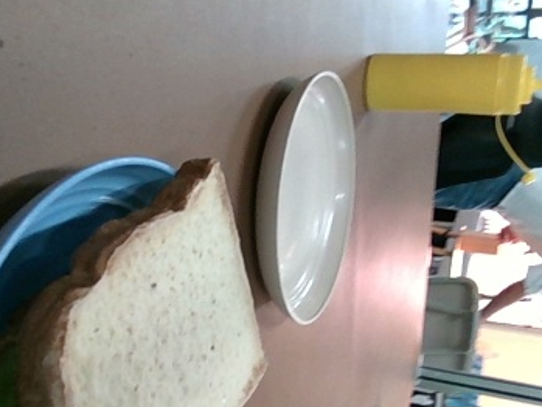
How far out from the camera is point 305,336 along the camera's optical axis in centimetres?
57.0

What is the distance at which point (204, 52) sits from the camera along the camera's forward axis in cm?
34.0

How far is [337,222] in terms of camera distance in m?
0.578

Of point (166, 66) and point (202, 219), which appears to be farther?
point (166, 66)

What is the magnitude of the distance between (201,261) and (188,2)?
0.505 feet

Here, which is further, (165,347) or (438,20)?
(438,20)

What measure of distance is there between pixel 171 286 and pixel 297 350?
35.5cm

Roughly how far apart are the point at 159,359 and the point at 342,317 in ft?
1.716

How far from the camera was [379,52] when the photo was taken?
76.7 centimetres

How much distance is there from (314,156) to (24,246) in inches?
13.28

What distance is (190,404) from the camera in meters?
0.226

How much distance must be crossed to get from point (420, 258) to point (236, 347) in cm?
118.7

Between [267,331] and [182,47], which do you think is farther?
[267,331]

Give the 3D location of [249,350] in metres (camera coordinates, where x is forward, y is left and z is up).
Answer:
(0.272, 0.010, -0.068)

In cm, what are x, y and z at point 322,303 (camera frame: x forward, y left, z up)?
(52.9, -4.5, -8.9)

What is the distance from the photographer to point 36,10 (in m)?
0.221

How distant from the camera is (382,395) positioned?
1071 millimetres

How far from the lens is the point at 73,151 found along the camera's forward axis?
9.60 inches

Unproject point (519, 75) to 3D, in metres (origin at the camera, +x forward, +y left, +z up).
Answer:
(0.650, -0.257, 0.131)

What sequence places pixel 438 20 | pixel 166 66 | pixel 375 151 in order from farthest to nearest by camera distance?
pixel 438 20 > pixel 375 151 > pixel 166 66

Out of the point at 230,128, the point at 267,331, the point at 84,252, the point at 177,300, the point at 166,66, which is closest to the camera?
the point at 84,252

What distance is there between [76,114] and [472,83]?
51.7cm

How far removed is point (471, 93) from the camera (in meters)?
0.666
